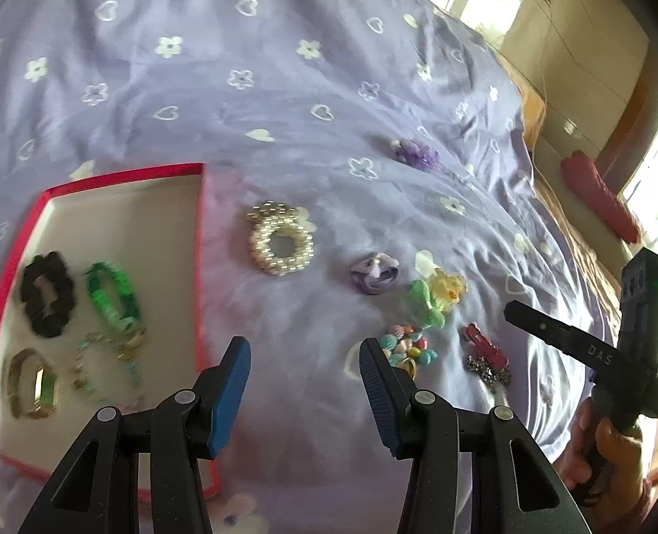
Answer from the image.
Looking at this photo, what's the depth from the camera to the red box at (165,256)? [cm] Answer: Somewhere near 20.4 centimetres.
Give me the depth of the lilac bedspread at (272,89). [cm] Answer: About 38.7 centimetres.
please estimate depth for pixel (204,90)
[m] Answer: Pixel (204,90) sits about 0.336 metres away.
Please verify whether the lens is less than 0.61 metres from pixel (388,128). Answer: yep
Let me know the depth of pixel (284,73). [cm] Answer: Roughly 39.2 centimetres.
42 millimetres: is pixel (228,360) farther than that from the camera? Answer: yep
